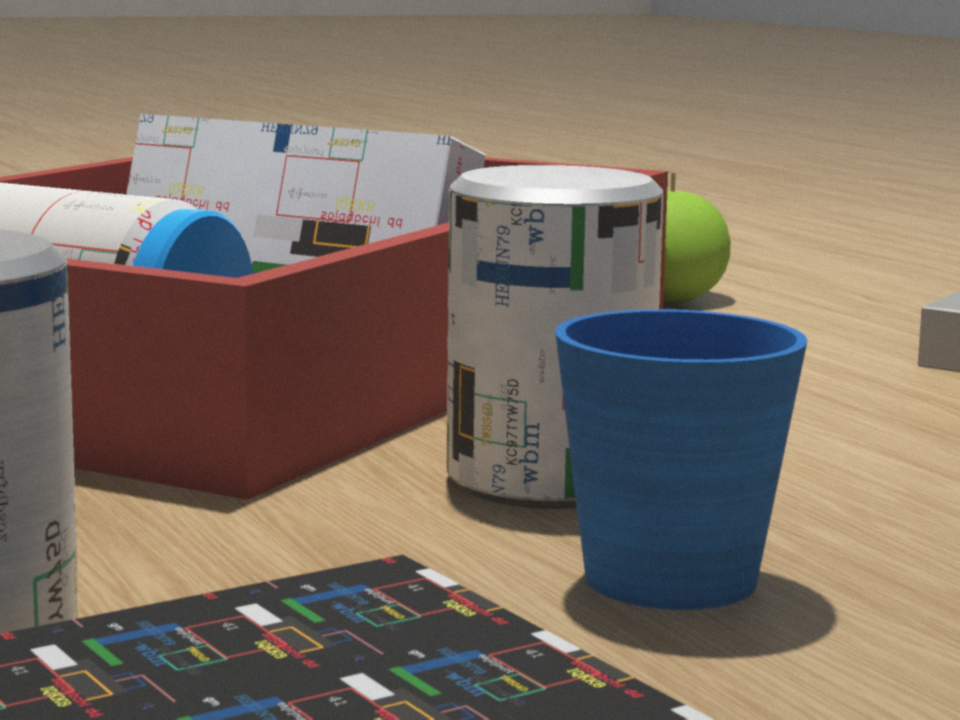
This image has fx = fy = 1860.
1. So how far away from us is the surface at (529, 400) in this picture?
62.5 centimeters
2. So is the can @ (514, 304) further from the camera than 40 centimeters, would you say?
yes
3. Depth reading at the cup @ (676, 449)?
52.4 centimeters
